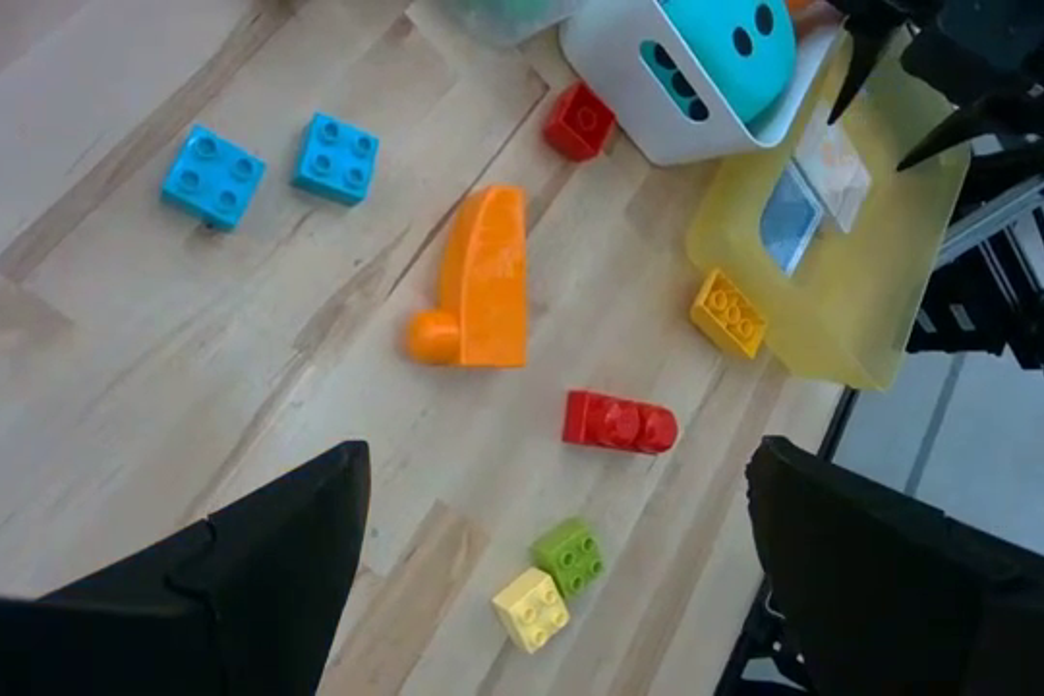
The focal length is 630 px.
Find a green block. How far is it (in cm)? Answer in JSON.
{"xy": [565, 548], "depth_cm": 35.6}
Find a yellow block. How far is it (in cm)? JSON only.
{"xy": [530, 609], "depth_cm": 34.3}
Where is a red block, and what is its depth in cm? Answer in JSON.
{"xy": [617, 424], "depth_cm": 35.7}
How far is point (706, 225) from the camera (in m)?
0.425
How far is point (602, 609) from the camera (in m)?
0.395
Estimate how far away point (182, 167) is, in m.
0.256
